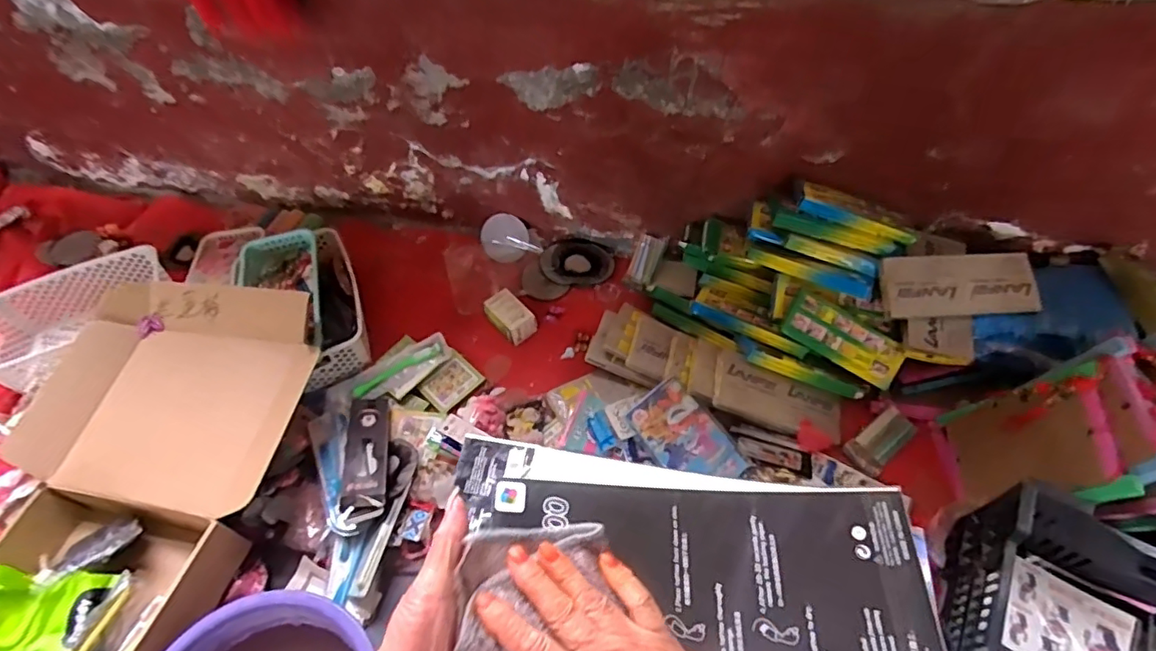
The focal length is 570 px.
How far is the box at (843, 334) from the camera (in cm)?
83.9
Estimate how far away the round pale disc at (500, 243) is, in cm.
109.9
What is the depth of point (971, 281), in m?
0.81
